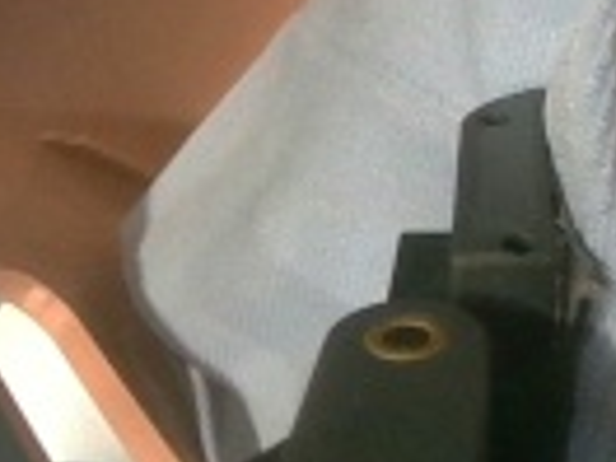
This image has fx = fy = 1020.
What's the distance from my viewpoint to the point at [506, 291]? Approx. 79 mm
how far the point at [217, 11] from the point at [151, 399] Approx. 93 mm
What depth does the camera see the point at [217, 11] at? Approx. 222 mm
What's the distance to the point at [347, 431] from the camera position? Approx. 65 mm
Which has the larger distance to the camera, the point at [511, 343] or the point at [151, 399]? The point at [151, 399]
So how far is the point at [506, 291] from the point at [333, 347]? Approx. 15 mm
